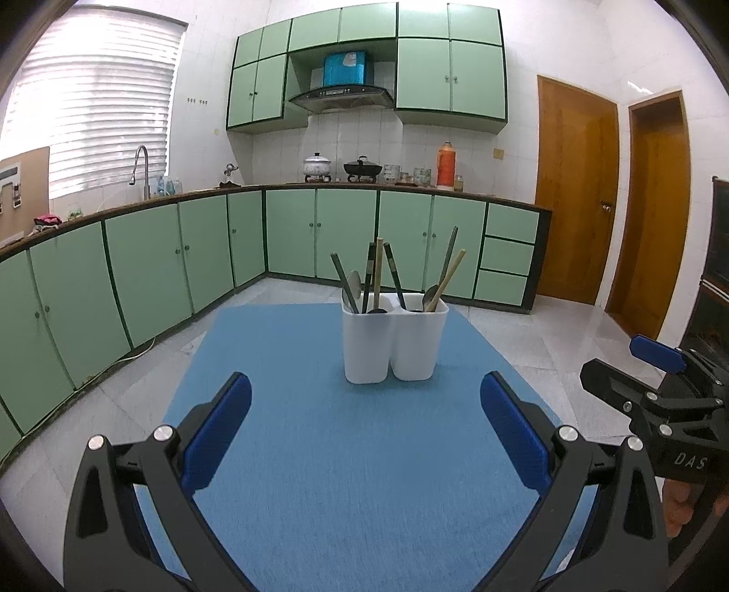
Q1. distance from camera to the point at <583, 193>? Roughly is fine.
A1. 177 cm

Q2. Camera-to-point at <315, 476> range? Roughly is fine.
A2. 26 cm

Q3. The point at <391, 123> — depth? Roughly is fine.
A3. 204 cm

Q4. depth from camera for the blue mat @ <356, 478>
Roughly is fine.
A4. 26 cm

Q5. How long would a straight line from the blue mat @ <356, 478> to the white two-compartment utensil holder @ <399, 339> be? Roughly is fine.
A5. 20 cm

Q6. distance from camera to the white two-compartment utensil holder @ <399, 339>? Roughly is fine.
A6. 39 cm

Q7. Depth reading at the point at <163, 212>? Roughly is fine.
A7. 115 cm

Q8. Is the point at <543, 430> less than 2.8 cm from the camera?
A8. No

